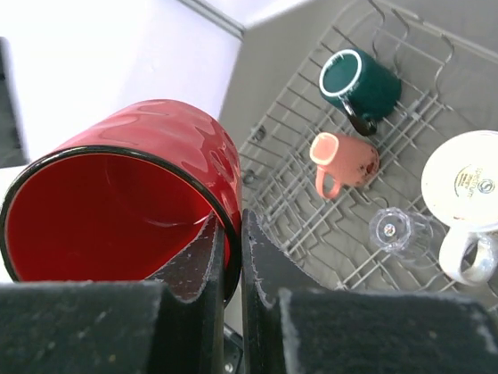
checking depth order, the teal mug at 355,84 or the cream mug at 474,176 nearer the camera?
=> The nearer one is the cream mug.
Which has more distance from the camera: the rack or the red cup?
=> The farther one is the rack.
Is the teal mug at 355,84's width under 6 centimeters? Yes or no?
=> No
Roughly how far is the teal mug at 355,84 from the cream mug at 474,176 in the actual scene?
=> Approximately 22.1 centimeters.
